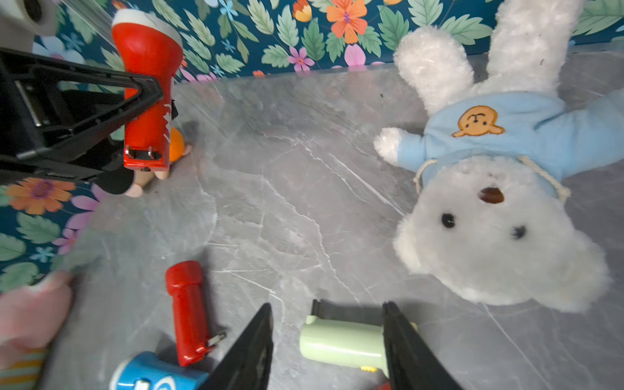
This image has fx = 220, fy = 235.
You're looking through the wrist camera. How would you move to aim straight at the pale green flashlight @ column 340, row 340 in centimeters? Digits only. Positive means right and up.
1.8, -14.1
Do we move right or left to line up with the plug @ column 143, row 154?
left
How far is the plug @ column 143, row 154 displaced vertically from the end effector's aim, in the end effector frame in centimeters? Digits only. Positive means up.
3.4
Quick check: fingertips to the pale green flashlight @ column 340, row 340, along the approach axis, how far in centimeters? Digits only.
7.4
